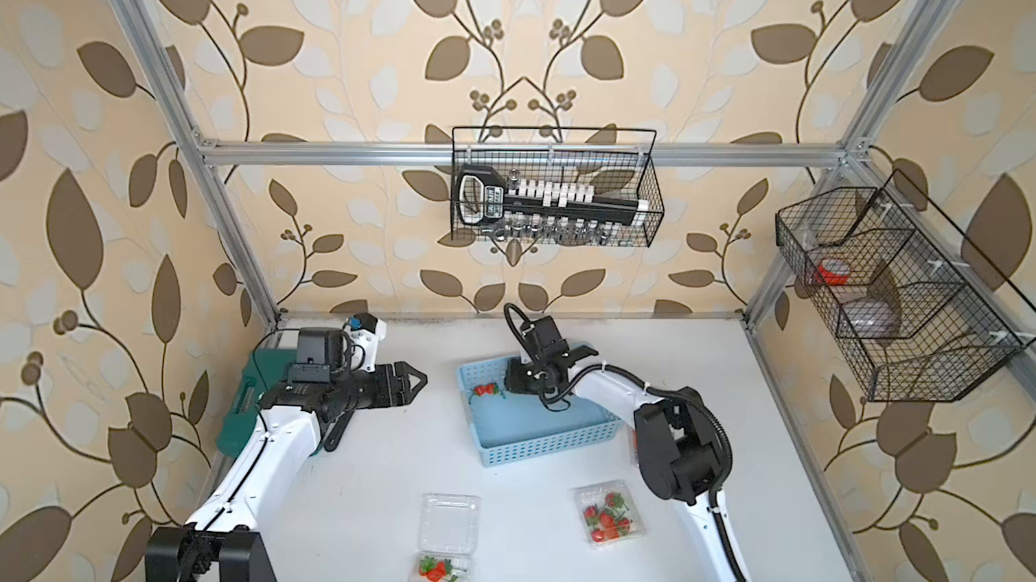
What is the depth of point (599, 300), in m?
1.241
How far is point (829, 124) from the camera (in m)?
0.914
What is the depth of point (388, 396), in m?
0.749
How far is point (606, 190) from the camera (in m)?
0.984
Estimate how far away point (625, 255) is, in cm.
114.5
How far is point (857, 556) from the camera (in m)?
0.920
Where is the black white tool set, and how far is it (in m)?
(485, 200), 0.862 m
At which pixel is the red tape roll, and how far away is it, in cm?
(833, 272), 82.8 cm
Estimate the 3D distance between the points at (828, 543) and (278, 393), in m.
0.948
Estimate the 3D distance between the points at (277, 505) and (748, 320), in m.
1.169
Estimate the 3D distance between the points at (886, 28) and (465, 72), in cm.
66.8
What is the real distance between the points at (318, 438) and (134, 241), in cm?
50.1
